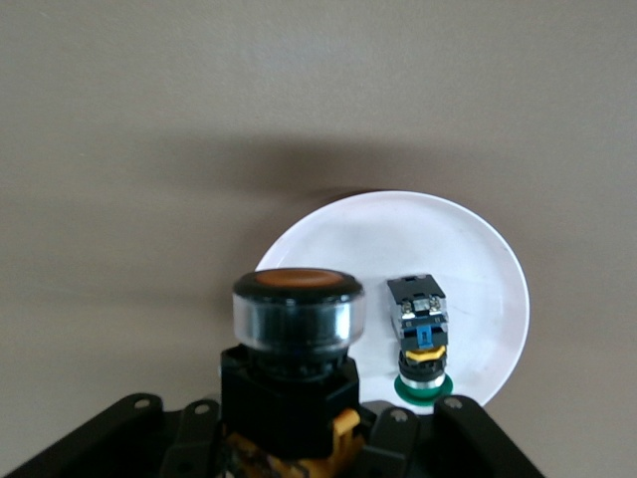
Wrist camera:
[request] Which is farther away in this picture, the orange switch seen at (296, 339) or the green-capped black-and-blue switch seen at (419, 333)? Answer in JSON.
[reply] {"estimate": "green-capped black-and-blue switch"}
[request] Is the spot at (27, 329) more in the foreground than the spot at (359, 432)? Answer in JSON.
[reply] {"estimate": false}
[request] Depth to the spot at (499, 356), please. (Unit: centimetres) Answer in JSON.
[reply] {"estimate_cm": 26.5}
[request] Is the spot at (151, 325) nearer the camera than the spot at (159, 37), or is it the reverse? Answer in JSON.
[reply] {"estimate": "spot at (159, 37)"}
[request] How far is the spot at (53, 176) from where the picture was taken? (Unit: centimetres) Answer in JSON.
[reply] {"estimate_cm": 23.3}
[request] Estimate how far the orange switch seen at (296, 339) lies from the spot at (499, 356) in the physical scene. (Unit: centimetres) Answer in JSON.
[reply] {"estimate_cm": 22.0}
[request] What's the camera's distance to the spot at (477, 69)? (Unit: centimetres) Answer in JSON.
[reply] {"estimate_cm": 22.1}
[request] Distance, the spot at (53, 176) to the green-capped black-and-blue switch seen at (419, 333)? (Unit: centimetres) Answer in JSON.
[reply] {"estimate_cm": 24.2}
